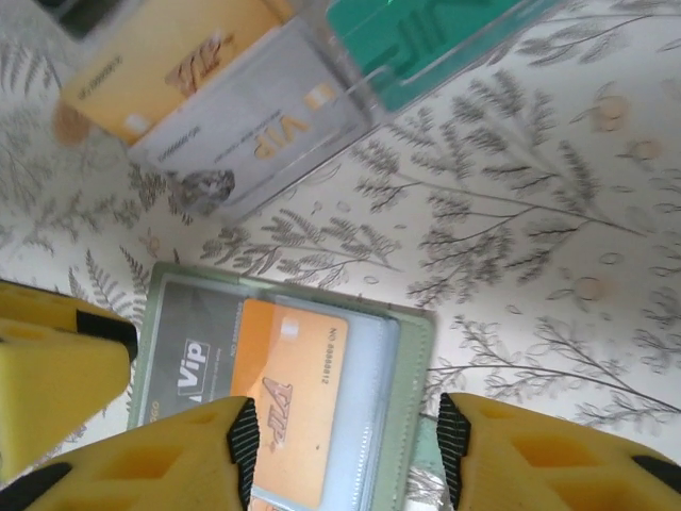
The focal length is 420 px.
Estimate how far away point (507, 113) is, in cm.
17.1
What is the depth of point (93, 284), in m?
0.258
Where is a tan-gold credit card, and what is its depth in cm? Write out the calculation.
Pixel: (292, 348)
Edge pixels: (268, 491), (297, 308)
Size in the image = √((297 − 268)² + (491 − 308)²) = 185 px
True size ≈ 8.8 cm
Depth = focal length × true size / size in the image = 420 × 8.8 / 185 = 20.0 cm
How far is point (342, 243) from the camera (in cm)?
19.6
